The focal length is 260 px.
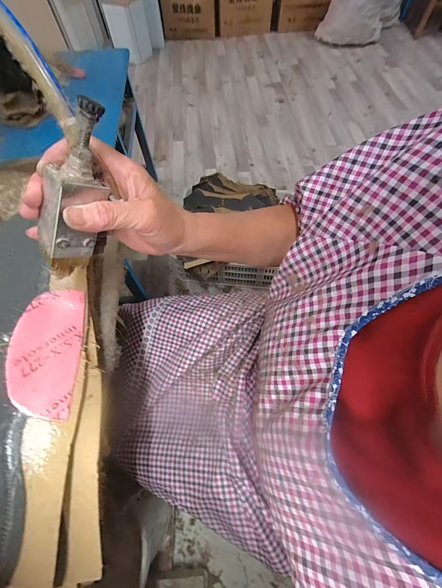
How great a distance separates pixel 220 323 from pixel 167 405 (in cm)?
20.6

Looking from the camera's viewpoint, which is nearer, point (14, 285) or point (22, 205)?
point (22, 205)

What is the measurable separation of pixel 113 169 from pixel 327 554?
0.34 m

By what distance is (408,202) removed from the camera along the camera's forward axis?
0.20 metres

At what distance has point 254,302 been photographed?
50.3 centimetres

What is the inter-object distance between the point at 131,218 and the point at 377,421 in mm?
244

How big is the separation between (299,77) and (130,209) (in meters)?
2.44

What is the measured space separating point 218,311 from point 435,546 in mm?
405

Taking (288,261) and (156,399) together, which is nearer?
(288,261)

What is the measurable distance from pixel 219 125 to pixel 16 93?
3.891 ft

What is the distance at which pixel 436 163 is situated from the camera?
0.18 m

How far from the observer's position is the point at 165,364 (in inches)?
20.48

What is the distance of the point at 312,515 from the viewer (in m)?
0.20

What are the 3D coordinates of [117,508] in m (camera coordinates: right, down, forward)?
(-0.207, 0.427, 0.510)

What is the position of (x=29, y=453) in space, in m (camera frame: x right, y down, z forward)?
(-0.159, 0.133, 0.213)

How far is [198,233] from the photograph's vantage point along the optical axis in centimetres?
27.0

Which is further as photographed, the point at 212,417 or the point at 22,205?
the point at 212,417

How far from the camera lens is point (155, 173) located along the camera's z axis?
4.769 ft

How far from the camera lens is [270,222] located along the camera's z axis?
328mm

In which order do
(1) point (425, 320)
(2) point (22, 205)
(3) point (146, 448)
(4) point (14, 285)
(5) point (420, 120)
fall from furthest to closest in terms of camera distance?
(3) point (146, 448) > (4) point (14, 285) > (5) point (420, 120) > (2) point (22, 205) > (1) point (425, 320)

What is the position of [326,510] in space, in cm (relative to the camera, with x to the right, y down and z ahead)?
(7.7, 15.8, 18.7)

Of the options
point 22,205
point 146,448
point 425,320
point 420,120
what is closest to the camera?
point 425,320

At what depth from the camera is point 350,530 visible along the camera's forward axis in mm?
171
